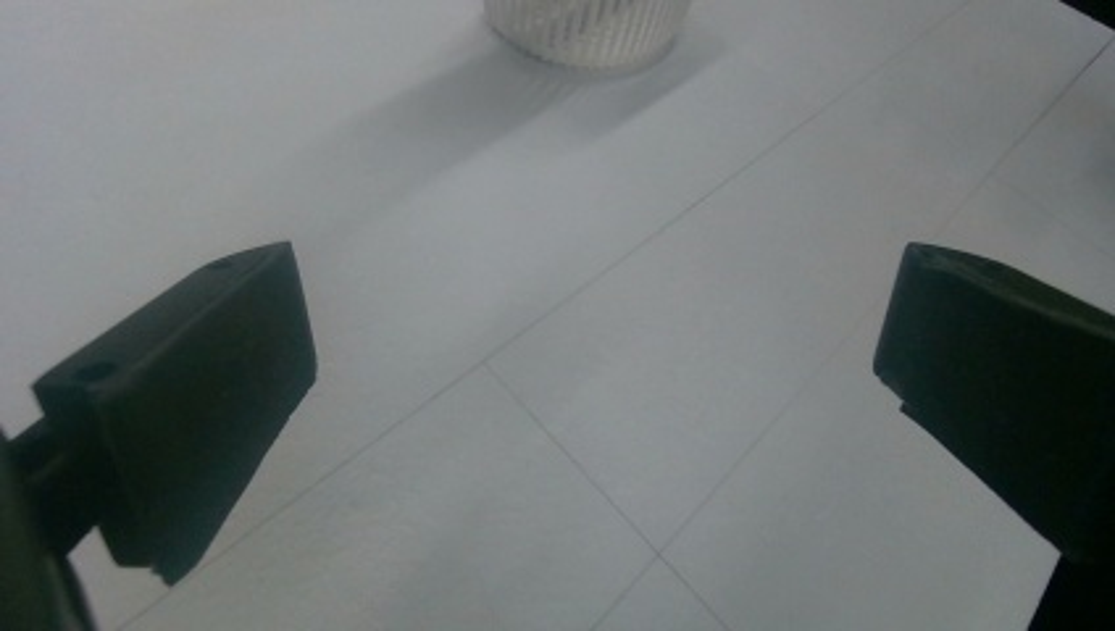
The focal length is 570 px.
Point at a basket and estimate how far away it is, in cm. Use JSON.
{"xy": [587, 30], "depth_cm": 28.6}
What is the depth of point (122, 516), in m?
0.06
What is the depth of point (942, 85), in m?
0.37
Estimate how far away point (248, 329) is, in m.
0.07
